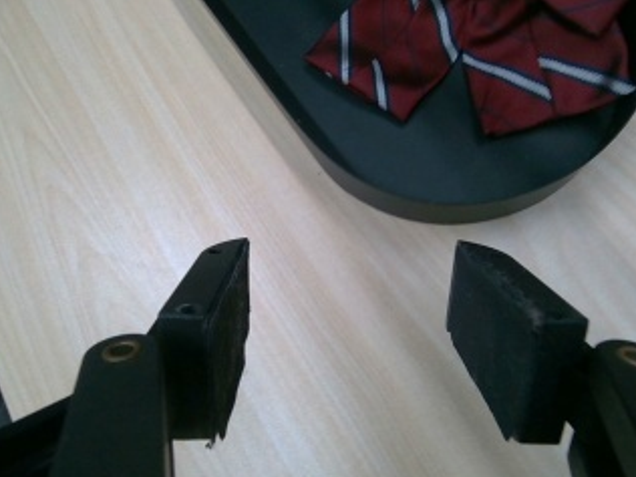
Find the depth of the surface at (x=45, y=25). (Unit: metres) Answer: 0.271 m
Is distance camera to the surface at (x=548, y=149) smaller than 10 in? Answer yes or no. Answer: yes
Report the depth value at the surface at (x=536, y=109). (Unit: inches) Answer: 7.7 in
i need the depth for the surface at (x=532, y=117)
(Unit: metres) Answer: 0.196 m
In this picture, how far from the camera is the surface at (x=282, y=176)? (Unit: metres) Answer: 0.217 m
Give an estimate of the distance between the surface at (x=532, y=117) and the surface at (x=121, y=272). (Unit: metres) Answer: 0.208 m
